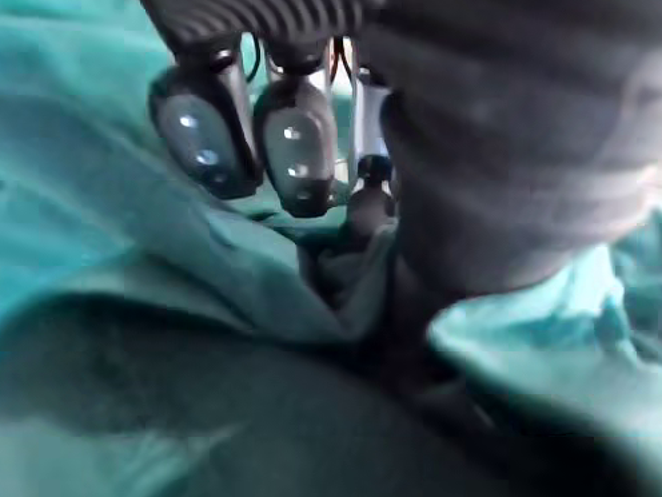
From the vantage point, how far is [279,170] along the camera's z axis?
10.7cm

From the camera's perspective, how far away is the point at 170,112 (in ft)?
0.298

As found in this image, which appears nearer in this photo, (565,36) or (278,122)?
(565,36)

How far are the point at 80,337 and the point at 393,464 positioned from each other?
0.208ft

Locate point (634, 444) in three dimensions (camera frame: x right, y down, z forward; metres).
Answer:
(0.040, 0.026, 0.051)

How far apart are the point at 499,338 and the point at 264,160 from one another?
0.076m

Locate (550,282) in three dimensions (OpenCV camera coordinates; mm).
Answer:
(34, 5, 61)

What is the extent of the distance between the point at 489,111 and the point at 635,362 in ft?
0.153

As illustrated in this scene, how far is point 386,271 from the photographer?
76 mm

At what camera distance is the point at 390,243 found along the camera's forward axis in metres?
0.075

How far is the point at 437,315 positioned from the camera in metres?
0.066

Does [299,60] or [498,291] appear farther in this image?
[299,60]

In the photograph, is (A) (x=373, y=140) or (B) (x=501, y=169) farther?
(A) (x=373, y=140)

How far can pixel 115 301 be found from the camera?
81 millimetres

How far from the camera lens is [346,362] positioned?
0.073 meters

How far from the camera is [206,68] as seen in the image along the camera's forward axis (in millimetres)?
90

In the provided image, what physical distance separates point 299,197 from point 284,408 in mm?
60

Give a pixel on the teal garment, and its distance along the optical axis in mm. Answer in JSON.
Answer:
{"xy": [178, 392], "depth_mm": 60}
